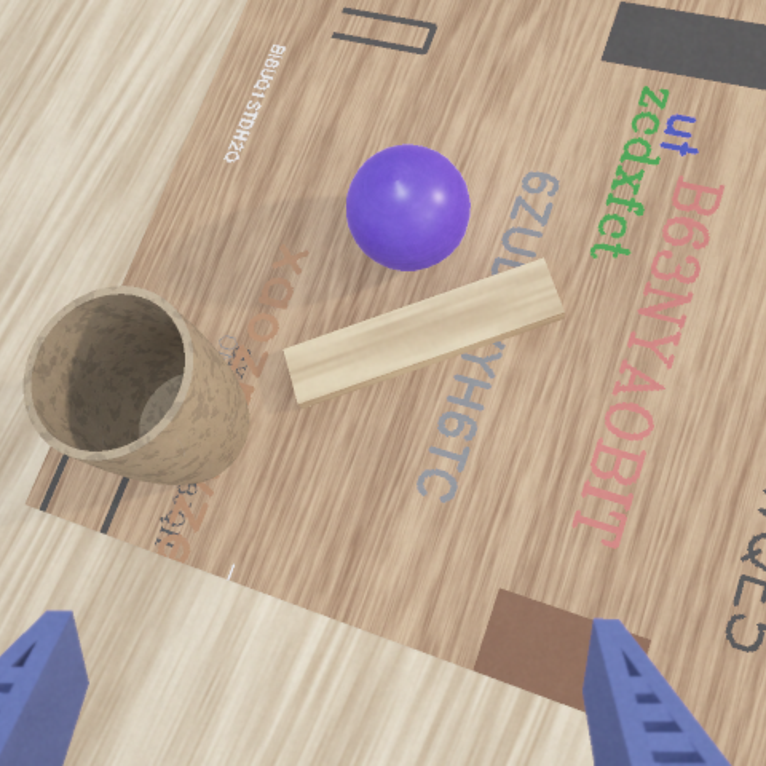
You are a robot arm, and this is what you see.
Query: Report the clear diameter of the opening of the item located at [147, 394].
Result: Approx. 4.6cm.
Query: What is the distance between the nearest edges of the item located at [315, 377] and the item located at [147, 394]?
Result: Approx. 1.6cm.
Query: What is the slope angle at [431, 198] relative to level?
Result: Approx. 37 degrees.
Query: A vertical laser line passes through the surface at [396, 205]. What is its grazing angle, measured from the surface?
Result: Approx. 66 degrees.
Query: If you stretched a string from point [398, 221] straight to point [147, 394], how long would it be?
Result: Approx. 10.5cm.
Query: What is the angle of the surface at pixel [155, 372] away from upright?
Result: Approx. 11 degrees.
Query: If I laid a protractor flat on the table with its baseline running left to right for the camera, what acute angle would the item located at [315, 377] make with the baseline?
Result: Approx. 16 degrees.
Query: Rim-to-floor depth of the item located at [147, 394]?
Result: Approx. 5.8cm.
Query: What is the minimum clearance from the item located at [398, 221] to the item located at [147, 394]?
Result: Approx. 5.5cm.
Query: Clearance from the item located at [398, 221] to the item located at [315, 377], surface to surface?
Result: Approx. 0.9cm.
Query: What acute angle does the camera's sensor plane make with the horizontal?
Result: Approx. 21 degrees.
